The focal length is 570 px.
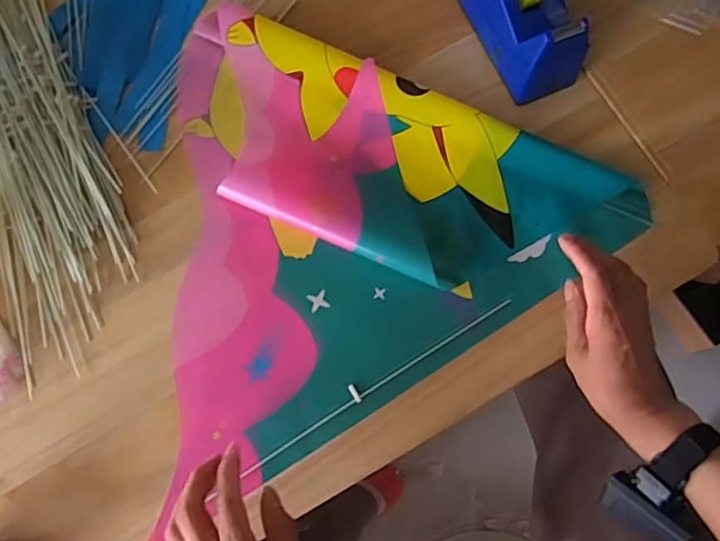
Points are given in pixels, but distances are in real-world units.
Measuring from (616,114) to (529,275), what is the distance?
8.11 inches

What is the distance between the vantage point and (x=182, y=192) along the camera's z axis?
1.977 feet

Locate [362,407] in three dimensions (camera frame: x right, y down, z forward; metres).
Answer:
(0.003, 0.128, 0.535)

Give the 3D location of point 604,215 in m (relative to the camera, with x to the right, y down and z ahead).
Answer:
(0.248, -0.056, 0.564)

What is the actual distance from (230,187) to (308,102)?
127mm

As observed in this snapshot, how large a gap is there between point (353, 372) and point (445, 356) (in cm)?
9.0

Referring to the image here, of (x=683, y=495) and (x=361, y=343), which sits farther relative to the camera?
(x=361, y=343)

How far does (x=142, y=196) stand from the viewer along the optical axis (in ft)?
1.964

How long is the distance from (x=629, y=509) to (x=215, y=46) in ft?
1.987

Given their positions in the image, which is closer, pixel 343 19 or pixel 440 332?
pixel 440 332

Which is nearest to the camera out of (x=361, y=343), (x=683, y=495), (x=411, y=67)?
(x=683, y=495)

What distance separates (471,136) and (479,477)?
68.4 centimetres

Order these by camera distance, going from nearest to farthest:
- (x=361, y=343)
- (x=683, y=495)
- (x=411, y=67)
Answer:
(x=683, y=495)
(x=361, y=343)
(x=411, y=67)

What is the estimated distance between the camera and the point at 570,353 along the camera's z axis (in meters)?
0.485

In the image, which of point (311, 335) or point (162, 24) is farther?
point (162, 24)

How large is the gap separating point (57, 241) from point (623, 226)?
564mm

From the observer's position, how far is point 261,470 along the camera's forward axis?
0.522 metres

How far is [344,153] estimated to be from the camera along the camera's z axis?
0.597m

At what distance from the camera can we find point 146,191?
600 mm

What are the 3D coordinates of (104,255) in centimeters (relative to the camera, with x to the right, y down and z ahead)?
(-25.1, -1.5, 58.2)

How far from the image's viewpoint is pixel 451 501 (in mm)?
1032

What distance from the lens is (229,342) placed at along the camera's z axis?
0.558 metres

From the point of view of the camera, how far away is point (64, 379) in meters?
0.555
